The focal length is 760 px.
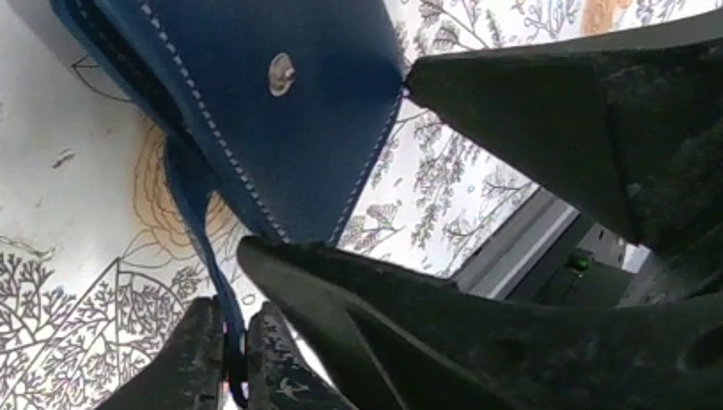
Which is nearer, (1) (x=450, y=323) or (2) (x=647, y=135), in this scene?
(1) (x=450, y=323)

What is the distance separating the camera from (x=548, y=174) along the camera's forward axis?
0.213 m

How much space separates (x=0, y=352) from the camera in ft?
0.480

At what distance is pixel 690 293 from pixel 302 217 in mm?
82

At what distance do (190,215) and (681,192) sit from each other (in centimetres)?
11.9

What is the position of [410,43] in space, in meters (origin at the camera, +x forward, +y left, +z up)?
(0.247, -0.014, 0.051)

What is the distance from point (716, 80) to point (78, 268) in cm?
14.1

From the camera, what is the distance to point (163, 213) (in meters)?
0.175

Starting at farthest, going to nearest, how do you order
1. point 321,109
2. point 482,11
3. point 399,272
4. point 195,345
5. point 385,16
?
point 482,11
point 385,16
point 321,109
point 399,272
point 195,345

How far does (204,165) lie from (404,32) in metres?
0.111

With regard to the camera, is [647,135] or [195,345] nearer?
[195,345]

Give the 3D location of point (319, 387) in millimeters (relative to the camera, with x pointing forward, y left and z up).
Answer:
(98, 6, -23)

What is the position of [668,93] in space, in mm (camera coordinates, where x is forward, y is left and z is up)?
(179, -66, 24)

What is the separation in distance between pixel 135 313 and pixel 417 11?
0.131 m

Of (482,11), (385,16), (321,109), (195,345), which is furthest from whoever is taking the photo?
(482,11)

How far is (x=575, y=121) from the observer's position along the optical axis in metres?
0.197

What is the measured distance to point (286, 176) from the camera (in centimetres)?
17.2

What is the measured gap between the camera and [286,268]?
0.156 m

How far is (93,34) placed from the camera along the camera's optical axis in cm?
12.4

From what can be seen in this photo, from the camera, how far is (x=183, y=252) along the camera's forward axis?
0.604ft

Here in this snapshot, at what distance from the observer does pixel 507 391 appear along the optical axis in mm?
113

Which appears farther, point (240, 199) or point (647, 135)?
point (647, 135)

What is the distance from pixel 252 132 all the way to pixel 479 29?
0.489 ft
